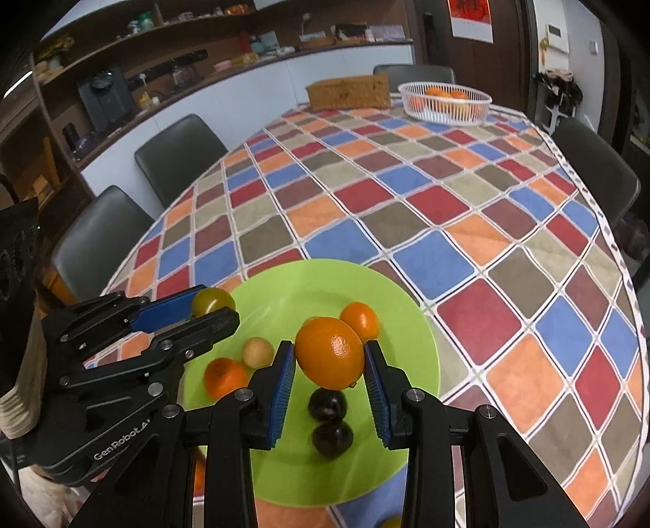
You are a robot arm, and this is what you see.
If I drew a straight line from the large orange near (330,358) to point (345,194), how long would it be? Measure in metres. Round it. 0.28 metres
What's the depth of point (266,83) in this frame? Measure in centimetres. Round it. 119 centimetres
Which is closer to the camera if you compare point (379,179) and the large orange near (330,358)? The large orange near (330,358)
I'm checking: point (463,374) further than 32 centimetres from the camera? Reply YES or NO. NO
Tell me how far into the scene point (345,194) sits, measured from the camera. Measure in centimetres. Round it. 34 centimetres
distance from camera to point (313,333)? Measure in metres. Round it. 0.11 metres
